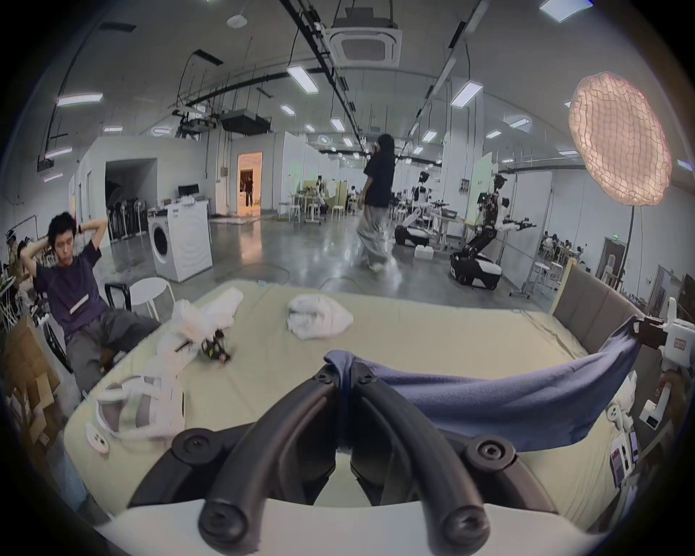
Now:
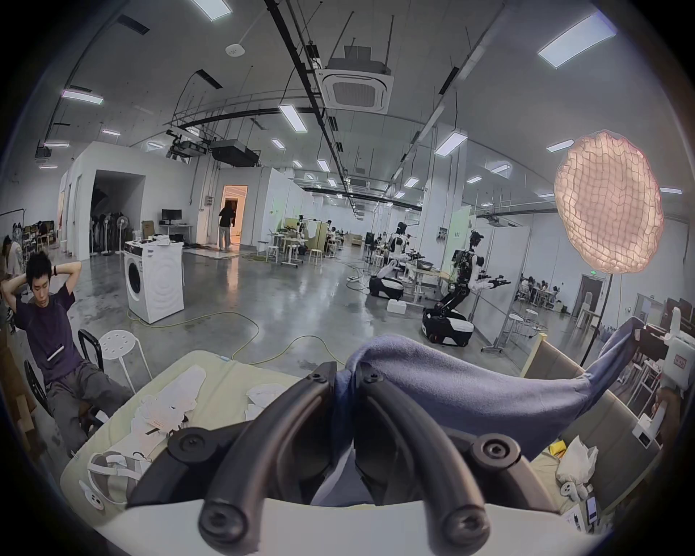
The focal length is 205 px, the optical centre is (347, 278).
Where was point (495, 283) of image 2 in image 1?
[521, 226]
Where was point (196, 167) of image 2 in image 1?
[207, 142]
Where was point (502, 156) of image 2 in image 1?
[520, 110]
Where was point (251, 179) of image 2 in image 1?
[265, 145]
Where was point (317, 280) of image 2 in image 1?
[341, 234]
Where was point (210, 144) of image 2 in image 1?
[219, 117]
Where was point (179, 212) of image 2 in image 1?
[196, 186]
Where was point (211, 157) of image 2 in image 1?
[222, 129]
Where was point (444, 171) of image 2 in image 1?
[462, 123]
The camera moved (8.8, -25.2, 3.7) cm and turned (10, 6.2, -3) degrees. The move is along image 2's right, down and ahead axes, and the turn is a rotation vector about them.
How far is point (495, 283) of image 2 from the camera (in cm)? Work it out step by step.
Same point in image 1: (521, 226)
Lens distortion: too large to triangulate
Depth by eye ≈ 216.6 cm
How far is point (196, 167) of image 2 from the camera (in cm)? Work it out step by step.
Same point in image 1: (207, 142)
Lens distortion: too large to triangulate
Depth by eye ≈ 498.9 cm
